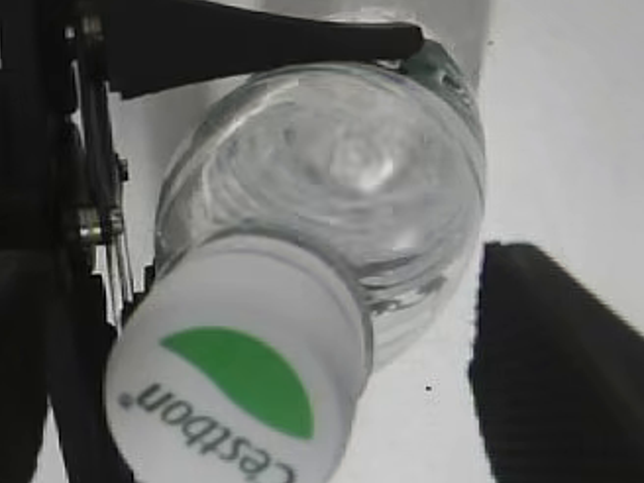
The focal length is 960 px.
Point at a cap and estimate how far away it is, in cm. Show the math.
Position in the image: (238, 368)
Endpoints: (119, 339), (353, 412)
Apparent size = √((353 - 119)² + (412 - 339)²) = 245 px
Actual size ≈ 3.0 cm
Depth = focal length × actual size / apparent size = 960 × 3.0 / 245 = 11.8 cm
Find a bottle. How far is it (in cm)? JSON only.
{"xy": [321, 207], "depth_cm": 17.1}
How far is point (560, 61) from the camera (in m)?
0.269
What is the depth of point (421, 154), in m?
0.179
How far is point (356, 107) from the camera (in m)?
0.180
